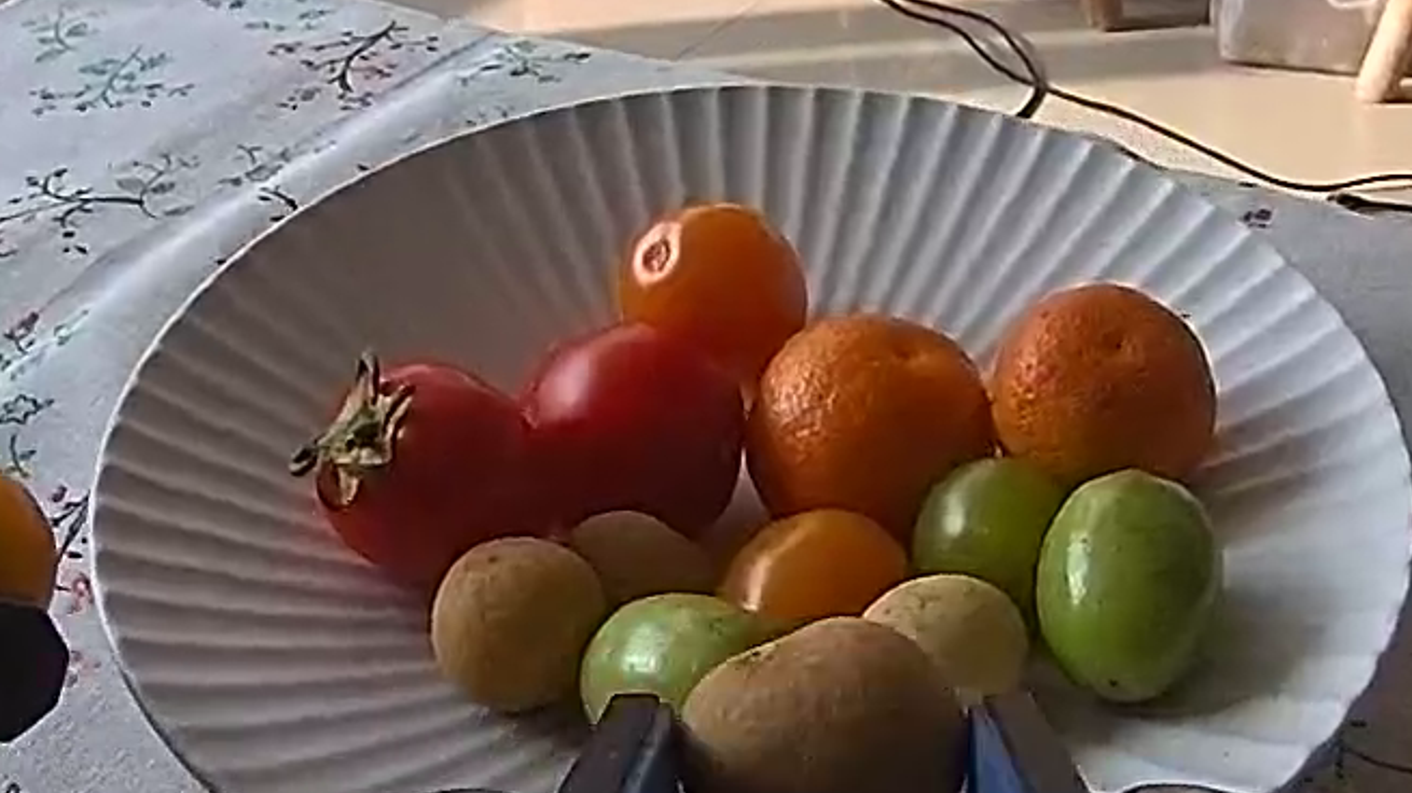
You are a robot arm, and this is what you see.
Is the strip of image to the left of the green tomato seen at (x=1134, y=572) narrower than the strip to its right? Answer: No
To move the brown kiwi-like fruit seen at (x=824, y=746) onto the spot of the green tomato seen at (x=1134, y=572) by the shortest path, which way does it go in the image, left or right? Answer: Right
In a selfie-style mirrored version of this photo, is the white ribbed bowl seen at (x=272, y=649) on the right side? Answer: Yes
